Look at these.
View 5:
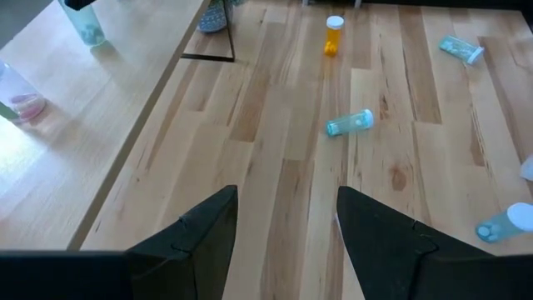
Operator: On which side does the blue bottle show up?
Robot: right
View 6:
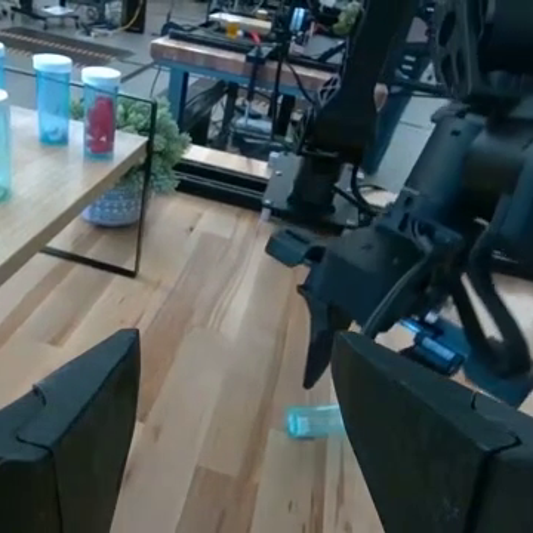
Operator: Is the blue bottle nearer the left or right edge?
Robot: left
